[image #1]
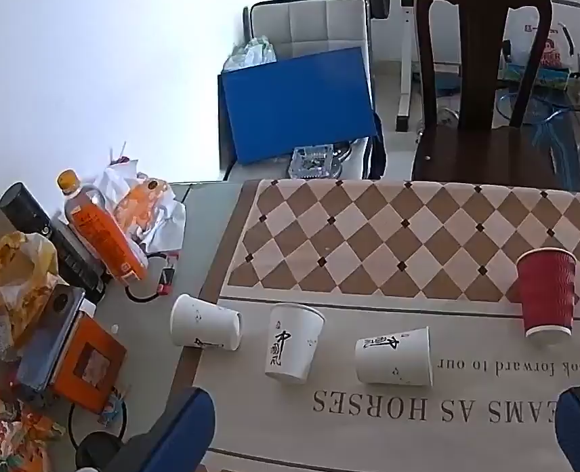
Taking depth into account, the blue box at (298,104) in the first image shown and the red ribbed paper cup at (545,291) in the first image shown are ninety-six centimetres apart.
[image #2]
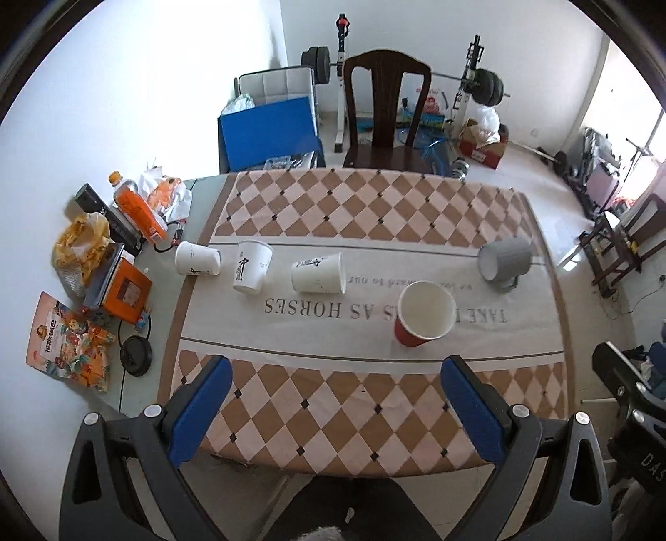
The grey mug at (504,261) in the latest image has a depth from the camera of forty-two centimetres.
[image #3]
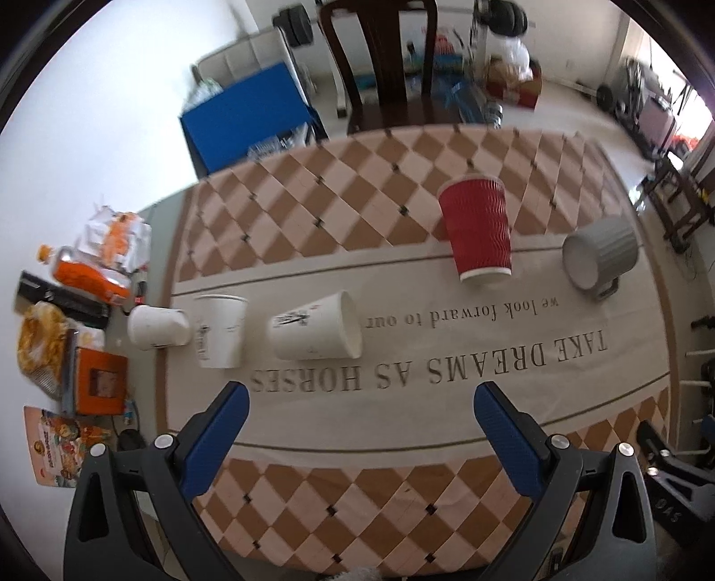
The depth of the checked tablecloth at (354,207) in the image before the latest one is fifty-eight centimetres.
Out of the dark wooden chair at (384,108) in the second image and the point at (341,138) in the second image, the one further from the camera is the point at (341,138) in the second image.
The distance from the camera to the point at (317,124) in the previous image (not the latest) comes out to one hundred twenty-one centimetres.
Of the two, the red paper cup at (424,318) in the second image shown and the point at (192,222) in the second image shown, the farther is the point at (192,222) in the second image shown.
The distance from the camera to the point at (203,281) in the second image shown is fifty centimetres.
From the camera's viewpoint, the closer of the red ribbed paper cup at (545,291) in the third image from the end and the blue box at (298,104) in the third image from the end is the red ribbed paper cup.
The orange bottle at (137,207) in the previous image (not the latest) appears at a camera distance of forty-five centimetres.
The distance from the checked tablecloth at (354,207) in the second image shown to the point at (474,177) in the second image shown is one hundred sixty-seven centimetres.
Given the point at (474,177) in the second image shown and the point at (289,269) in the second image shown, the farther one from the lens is the point at (474,177) in the second image shown.
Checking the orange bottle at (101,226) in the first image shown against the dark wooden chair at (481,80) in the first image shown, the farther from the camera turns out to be the dark wooden chair.
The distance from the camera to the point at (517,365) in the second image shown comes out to thirty-nine centimetres.
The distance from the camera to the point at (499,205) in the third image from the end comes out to sixty-three centimetres.
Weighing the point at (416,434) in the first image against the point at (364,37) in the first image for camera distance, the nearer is the point at (416,434) in the first image.
